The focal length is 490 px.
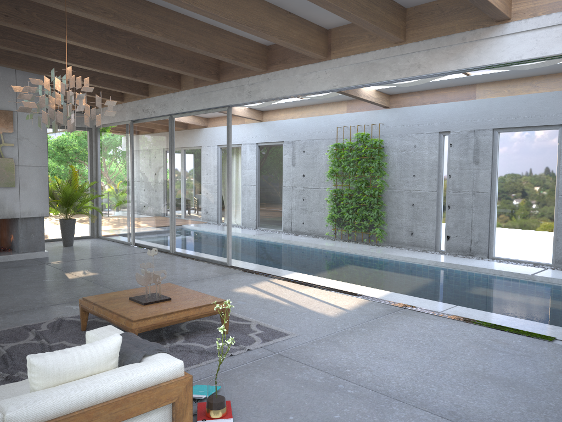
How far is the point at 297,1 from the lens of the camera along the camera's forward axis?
18.4 ft

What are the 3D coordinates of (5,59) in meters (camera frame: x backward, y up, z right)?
(-7.99, 2.48, -4.53)

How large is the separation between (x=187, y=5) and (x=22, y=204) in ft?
18.9

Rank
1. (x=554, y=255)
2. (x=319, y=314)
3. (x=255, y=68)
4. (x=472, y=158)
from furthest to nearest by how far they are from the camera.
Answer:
(x=472, y=158) → (x=554, y=255) → (x=255, y=68) → (x=319, y=314)

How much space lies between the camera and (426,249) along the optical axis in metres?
10.3

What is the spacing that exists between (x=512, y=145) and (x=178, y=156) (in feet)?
20.6

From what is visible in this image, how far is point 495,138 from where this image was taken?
918 centimetres

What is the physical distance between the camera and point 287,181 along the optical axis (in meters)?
13.2

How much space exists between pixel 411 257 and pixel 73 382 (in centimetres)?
781

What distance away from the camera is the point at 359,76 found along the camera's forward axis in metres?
6.14

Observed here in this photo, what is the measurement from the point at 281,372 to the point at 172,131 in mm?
6626

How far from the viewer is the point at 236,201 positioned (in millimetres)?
14873

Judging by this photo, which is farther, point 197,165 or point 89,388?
point 197,165

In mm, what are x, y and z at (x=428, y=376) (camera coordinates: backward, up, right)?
(-3881, -1320, 1180)

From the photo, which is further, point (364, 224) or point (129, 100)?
point (364, 224)

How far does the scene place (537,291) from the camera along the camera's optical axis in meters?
7.06

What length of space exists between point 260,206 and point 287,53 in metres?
7.45

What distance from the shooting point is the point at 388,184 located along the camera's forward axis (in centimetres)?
1089

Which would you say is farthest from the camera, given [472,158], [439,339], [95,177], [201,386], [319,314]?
[95,177]

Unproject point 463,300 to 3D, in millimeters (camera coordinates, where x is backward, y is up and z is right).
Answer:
(-6495, -1197, 2435)

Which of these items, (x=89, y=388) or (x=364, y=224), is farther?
(x=364, y=224)

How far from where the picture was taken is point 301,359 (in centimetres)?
421

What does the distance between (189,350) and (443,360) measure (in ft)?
7.33
